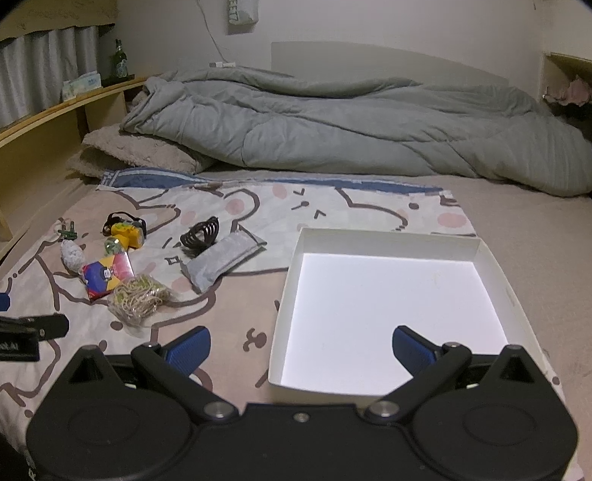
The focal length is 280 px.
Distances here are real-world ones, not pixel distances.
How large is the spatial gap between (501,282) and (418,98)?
0.848m

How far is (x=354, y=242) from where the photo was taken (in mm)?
451

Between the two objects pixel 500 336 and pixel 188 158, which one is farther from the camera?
pixel 188 158

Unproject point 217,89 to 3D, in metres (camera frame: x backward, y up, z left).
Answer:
(-0.859, 0.528, 0.276)

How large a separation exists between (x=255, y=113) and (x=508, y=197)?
0.829 metres

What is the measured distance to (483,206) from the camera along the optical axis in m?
0.626

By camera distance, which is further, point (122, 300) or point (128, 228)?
point (128, 228)

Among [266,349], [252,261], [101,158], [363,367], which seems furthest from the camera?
[101,158]

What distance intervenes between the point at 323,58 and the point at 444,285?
110.6cm

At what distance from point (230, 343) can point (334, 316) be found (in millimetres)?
138

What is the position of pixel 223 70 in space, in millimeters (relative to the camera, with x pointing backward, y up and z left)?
(-912, 651, 279)

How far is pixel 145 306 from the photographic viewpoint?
346 millimetres

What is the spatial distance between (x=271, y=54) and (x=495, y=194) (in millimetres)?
1069

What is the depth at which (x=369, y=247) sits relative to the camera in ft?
1.483

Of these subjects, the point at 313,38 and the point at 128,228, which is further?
the point at 313,38

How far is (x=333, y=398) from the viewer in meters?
0.231

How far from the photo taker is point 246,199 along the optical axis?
597mm

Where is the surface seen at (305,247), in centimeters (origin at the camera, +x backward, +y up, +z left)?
(-46.5, -1.2, -1.5)

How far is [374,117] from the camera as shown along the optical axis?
0.778 meters

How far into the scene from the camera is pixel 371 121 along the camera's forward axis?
0.772m

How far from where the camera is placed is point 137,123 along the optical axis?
68.5 centimetres

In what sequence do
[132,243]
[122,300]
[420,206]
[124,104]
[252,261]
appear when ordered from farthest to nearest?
[124,104] → [420,206] → [132,243] → [252,261] → [122,300]

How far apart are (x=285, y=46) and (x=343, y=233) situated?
1060 millimetres
